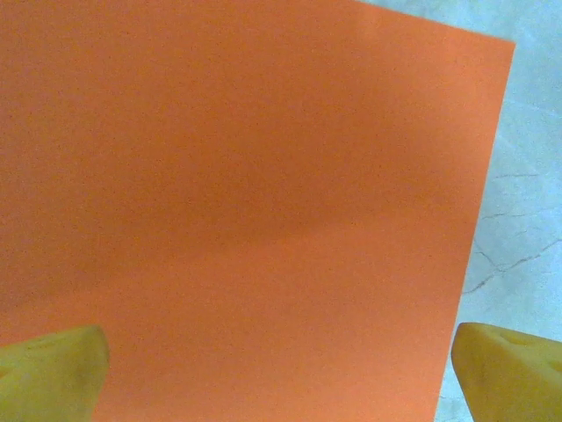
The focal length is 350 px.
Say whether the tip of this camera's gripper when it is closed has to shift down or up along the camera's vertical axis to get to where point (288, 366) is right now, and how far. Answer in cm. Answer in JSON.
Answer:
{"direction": "down", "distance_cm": 2.7}

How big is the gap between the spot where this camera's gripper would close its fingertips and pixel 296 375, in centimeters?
5.7

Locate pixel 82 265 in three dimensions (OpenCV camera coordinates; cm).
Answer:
(-6.3, 1.7, 11.1)

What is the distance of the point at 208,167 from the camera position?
115mm

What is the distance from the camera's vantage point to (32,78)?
3.86 inches

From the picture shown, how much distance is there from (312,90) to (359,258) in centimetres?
6.6

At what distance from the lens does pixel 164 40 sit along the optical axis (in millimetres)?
104

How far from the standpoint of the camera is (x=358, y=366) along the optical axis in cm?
14.6

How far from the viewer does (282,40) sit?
0.371 ft

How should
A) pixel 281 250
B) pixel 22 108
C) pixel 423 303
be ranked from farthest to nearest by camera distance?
pixel 423 303
pixel 281 250
pixel 22 108

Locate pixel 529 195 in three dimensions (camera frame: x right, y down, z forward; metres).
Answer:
(0.113, -0.007, 0.152)

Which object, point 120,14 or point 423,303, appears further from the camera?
point 423,303

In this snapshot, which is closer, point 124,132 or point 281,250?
point 124,132

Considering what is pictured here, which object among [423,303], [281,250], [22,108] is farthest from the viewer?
[423,303]

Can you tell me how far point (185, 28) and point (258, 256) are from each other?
0.257 feet

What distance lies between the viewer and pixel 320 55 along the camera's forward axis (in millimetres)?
117

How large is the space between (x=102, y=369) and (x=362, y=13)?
0.137m

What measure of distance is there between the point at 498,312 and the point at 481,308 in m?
0.011

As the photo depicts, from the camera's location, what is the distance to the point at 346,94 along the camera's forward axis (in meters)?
0.122

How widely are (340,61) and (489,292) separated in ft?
0.403

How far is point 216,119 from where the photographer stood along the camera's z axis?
0.370 ft

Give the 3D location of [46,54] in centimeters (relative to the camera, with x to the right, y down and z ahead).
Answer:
(-6.6, -4.5, 9.8)

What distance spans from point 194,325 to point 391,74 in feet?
0.380

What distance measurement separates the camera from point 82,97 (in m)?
0.102

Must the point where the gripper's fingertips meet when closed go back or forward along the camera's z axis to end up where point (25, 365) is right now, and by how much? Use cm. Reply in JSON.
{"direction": "back", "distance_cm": 2.4}

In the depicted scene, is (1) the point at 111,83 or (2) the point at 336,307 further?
(2) the point at 336,307

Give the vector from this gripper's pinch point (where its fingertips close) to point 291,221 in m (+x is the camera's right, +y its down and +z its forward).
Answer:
(0.005, -0.032, 0.033)
